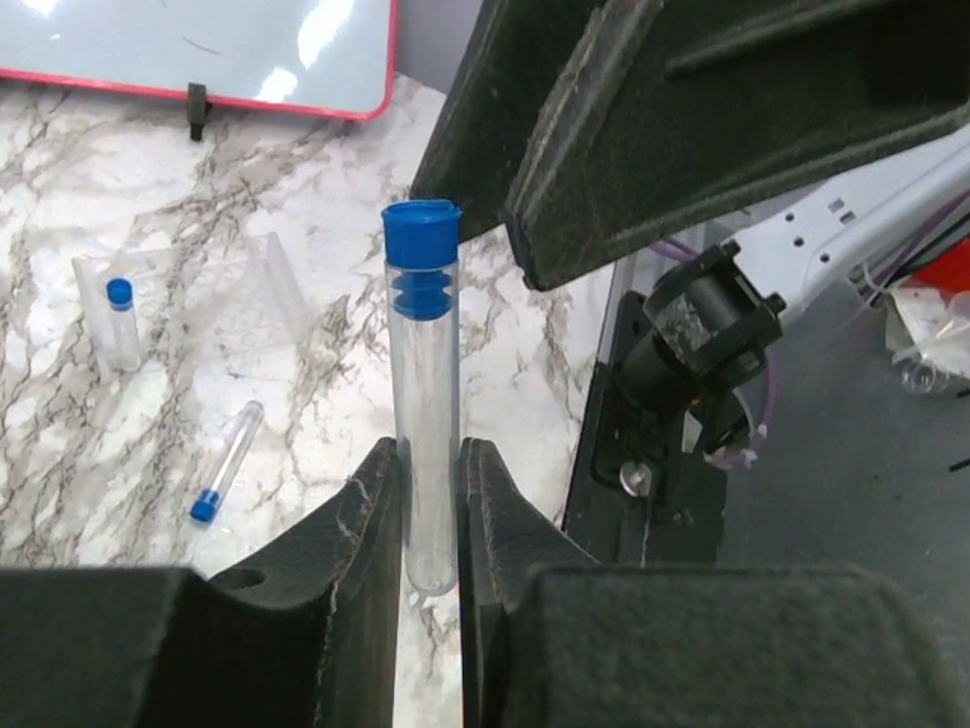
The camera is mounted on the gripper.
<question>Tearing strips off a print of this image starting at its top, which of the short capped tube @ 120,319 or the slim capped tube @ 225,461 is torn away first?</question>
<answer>the short capped tube</answer>
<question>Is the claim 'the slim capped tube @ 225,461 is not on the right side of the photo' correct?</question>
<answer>yes</answer>
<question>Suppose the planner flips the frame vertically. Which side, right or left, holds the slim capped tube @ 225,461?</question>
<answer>left</answer>
